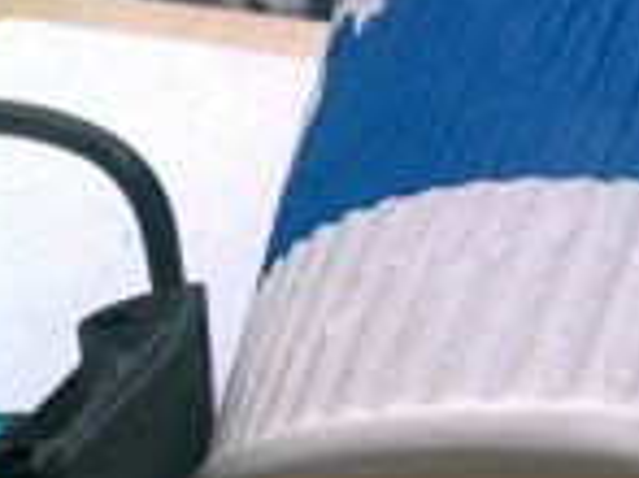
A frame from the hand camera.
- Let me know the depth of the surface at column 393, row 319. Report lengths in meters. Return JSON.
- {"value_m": 0.073}
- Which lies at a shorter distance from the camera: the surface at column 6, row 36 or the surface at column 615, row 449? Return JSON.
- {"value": "surface at column 615, row 449"}
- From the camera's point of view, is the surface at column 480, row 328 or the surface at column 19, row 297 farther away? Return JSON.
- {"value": "surface at column 19, row 297"}
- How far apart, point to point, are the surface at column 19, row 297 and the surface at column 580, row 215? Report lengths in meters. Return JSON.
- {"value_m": 0.317}
